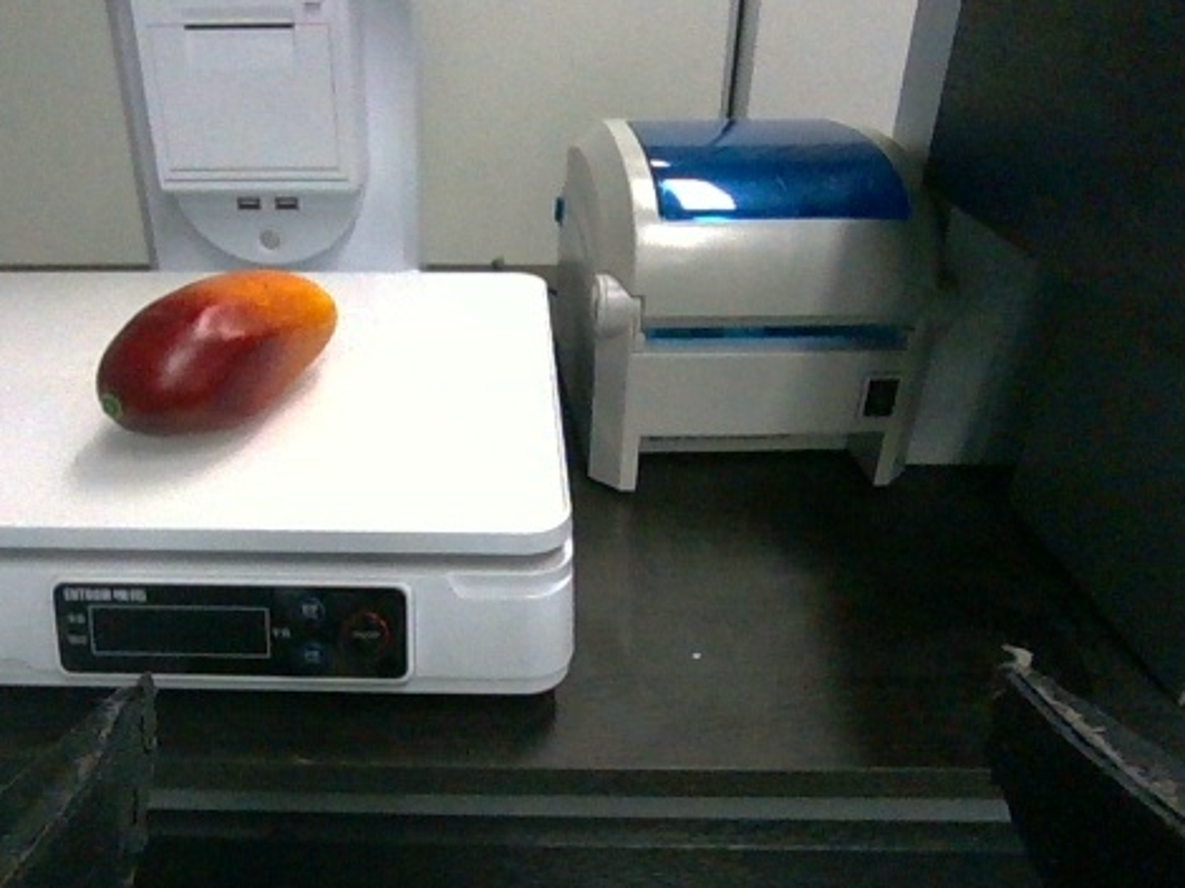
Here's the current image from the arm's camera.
> Does the mango sit sideways between the white-and-blue printer and the image's right edge?
1) no 2) yes
1)
> Is pulling the white-and-blue printer to the left in the photo a way to move it away from the mango?
1) no 2) yes
1)
> If a spotlight crossed the photo starting at the left edge, would it light the scale at pixel (x=202, y=576) after or before lighting the centre?
1) before 2) after
1)
> If this photo were printed on thin paper and viewed from the front, which side would the scale at pixel (x=202, y=576) be on, right or left?
1) left 2) right
1)
